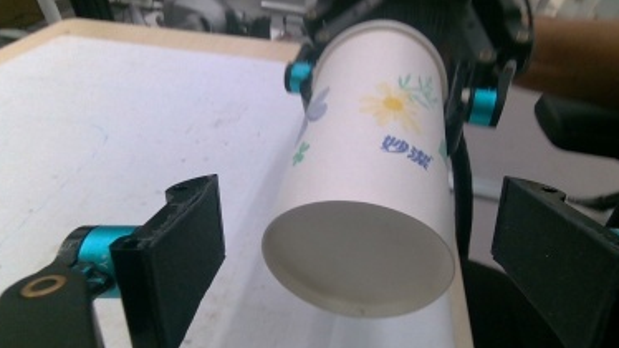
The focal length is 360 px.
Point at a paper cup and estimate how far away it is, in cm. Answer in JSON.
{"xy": [358, 237], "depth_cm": 10.3}
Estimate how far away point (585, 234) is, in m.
0.072
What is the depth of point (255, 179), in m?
0.305
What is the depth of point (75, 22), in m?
0.568
